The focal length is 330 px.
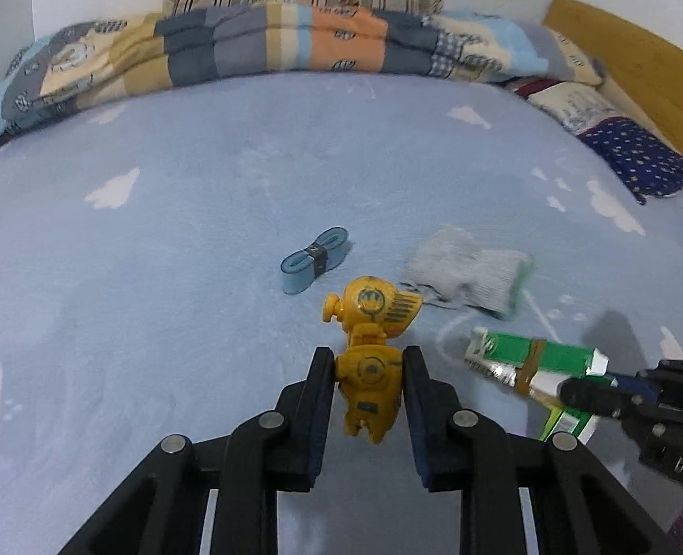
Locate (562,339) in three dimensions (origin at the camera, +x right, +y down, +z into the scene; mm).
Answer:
(190, 55, 234)

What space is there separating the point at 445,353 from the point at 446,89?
0.64 metres

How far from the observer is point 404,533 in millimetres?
144

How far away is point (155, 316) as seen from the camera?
220 mm

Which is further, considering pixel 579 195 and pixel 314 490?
pixel 579 195

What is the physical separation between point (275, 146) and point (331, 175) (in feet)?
0.32

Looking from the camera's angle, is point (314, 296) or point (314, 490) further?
point (314, 296)

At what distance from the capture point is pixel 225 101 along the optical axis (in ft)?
1.59

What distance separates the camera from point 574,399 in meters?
0.14

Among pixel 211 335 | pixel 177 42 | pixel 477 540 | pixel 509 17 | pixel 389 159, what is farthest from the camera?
pixel 509 17

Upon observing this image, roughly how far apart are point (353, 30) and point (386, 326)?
70.2cm

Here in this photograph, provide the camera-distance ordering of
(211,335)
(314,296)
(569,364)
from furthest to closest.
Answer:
(314,296) > (211,335) > (569,364)

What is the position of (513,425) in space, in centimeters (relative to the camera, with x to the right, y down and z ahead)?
(11.8, 10.5, 18.8)

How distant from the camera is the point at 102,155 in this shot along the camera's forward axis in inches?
14.55

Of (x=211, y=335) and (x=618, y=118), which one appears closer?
(x=211, y=335)

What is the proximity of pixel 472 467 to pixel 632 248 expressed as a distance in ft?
1.56

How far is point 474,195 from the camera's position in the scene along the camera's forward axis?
0.35m

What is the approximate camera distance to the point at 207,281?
0.807 ft

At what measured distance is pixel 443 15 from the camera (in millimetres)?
706

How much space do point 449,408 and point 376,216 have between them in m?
0.25

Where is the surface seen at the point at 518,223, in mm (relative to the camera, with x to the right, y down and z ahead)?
(200, -61, 330)

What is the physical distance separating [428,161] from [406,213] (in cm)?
12.7

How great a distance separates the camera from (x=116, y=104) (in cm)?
50.0
